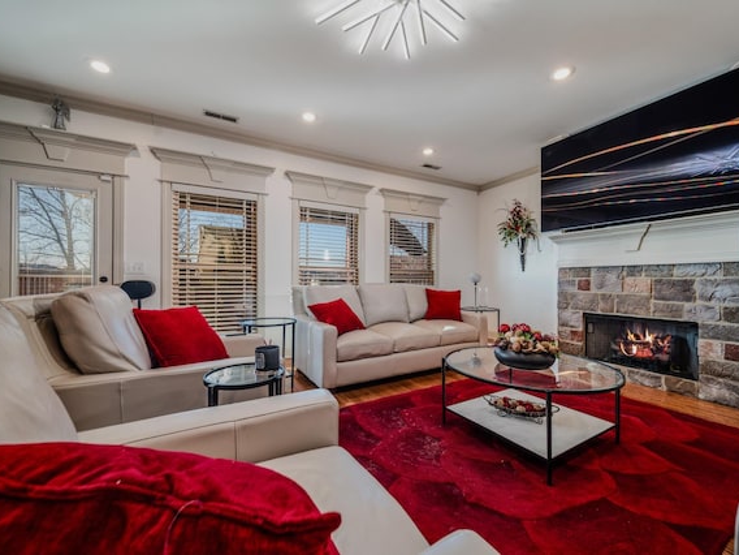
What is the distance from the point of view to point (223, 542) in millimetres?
324

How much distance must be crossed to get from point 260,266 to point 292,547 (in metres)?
3.78

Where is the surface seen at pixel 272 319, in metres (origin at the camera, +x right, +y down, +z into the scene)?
(-1.08, 0.48, 3.68)

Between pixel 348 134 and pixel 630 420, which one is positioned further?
pixel 348 134

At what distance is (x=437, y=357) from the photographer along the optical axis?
3344 mm

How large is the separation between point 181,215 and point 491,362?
3395 millimetres

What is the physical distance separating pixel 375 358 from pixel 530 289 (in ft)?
9.34

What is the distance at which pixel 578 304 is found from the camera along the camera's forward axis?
11.9 ft

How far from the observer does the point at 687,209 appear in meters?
2.66

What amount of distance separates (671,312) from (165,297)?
4.90 metres

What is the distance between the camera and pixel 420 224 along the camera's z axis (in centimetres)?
512

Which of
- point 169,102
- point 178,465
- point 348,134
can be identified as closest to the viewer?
point 178,465

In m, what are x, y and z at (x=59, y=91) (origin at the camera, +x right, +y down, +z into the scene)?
(-2.77, -1.66, 2.99)

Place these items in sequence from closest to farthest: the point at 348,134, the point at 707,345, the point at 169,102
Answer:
the point at 707,345
the point at 169,102
the point at 348,134

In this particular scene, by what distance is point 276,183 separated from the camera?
13.1ft

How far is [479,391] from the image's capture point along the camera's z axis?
276 centimetres

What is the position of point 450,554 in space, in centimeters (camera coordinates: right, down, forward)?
(14, 46, 53)

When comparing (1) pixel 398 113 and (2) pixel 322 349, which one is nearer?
(2) pixel 322 349

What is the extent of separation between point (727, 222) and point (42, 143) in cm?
587

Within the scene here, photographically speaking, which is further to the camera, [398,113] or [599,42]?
[398,113]

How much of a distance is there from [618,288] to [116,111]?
532 cm

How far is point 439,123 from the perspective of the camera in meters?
3.46

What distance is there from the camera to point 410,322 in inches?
152
